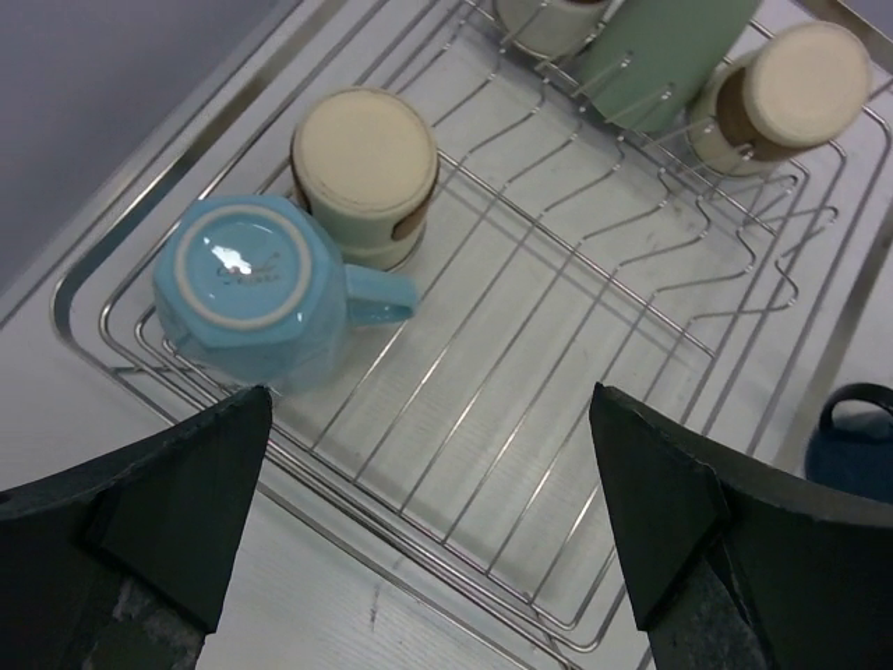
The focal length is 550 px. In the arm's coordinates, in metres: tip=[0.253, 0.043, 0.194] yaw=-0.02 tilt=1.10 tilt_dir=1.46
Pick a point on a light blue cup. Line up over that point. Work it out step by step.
Light blue cup: pixel (258, 299)
Where the gripper would land: (381, 457)
Gap right in the image ≈ -0.054 m
Gap up in the image ≈ 0.049 m
Image right, in the arm's axes = (cos(yaw), sin(yaw)) = (cos(-0.02), sin(-0.02)) = (1.000, -0.020)
Image up, in the arm's axes = (-sin(yaw), cos(yaw)) = (0.020, 1.000)
Move = gap right * image right + gap up * image up = -0.054 * (1.000, -0.020) + 0.049 * (0.020, 1.000) = (-0.053, 0.050) m
Goal = tip + move = (0.253, 0.043) + (-0.053, 0.050) = (0.200, 0.093) m
Length of the move = sqrt((-0.053)^2 + 0.050^2) = 0.073 m
Lined up before moving (within 0.02 m)? 0.073 >= 0.02, so no
